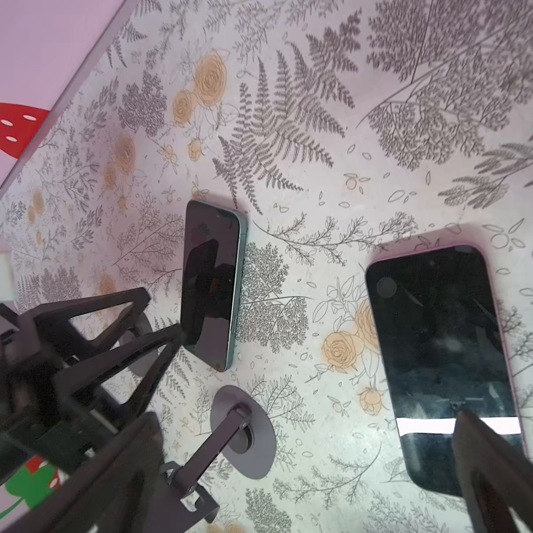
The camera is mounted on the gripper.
Input: The gripper tips — how far from the phone seen at (216,226)?
a: 42 centimetres
b: 20 centimetres
Output: b
